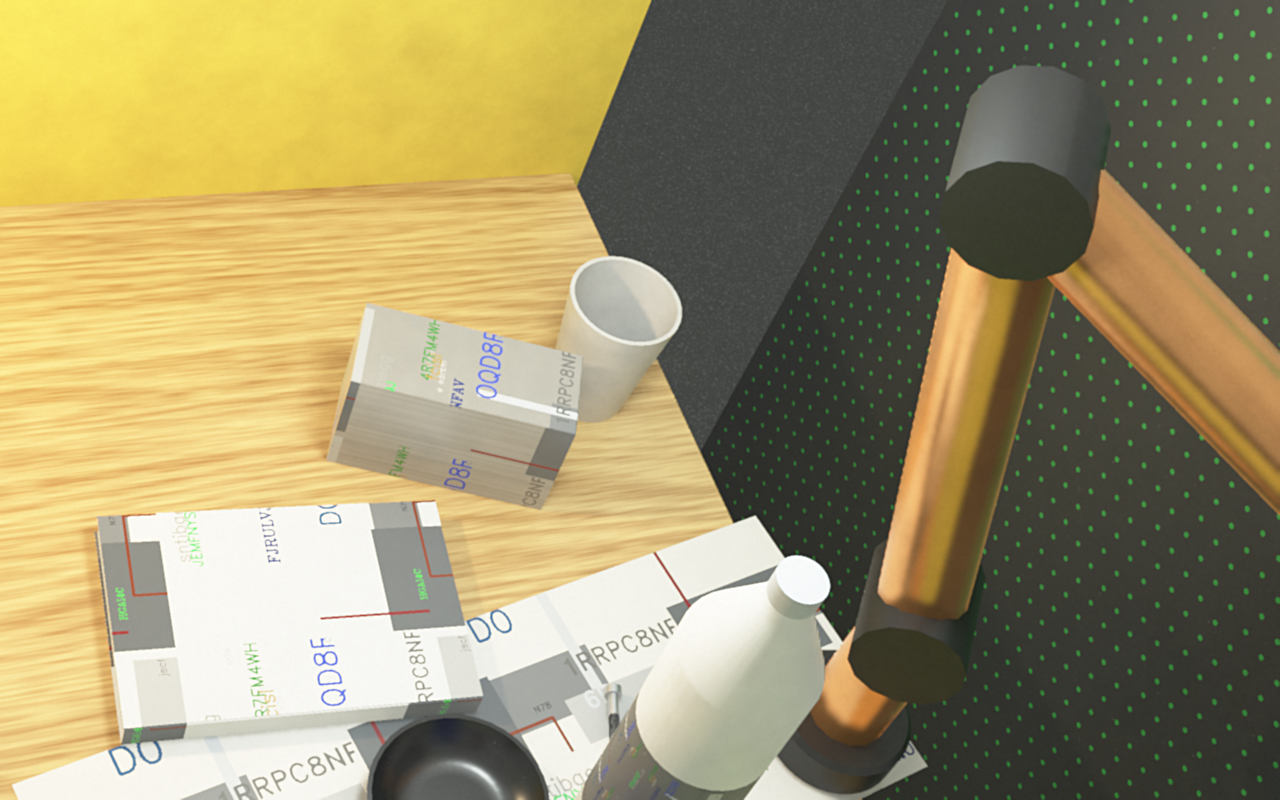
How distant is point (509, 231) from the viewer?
156.1 cm

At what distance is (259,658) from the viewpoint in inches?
48.26

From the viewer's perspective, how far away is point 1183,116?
55.99 inches

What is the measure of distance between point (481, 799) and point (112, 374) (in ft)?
1.324

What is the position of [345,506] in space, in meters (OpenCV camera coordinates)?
(-0.202, 0.073, 1.319)

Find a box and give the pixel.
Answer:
(456,407)

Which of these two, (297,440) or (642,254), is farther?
(642,254)

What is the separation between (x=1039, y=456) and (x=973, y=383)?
1.944 ft

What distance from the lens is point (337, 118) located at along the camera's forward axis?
1470mm

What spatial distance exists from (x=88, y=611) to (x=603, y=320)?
445 mm

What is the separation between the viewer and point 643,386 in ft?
4.922

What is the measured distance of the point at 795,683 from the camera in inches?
41.24

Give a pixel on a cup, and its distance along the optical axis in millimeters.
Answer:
(622,314), 1457 millimeters

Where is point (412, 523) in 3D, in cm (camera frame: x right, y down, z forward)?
(-15.7, 8.5, 132.8)

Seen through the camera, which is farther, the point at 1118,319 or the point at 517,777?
the point at 517,777

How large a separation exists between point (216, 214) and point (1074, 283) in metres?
0.749

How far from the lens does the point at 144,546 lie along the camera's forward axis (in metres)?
1.251

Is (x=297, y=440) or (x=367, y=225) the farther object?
(x=367, y=225)

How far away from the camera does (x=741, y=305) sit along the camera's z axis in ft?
8.107
